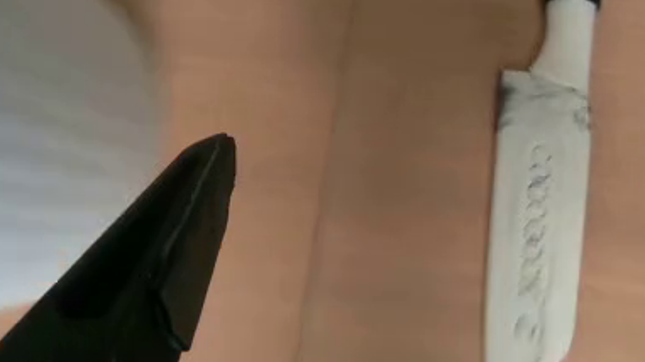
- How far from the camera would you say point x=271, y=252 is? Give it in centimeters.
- Looks like 28.1 cm.
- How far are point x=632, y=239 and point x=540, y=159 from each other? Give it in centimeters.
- Best guess: 6.2 cm.
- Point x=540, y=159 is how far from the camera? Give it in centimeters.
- The camera is 25.3 cm from point x=540, y=159.
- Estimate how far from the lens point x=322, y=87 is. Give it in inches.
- It's 11.5 in away.
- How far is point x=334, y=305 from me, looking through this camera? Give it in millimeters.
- 272 mm or so.
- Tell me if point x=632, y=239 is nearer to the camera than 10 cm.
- no
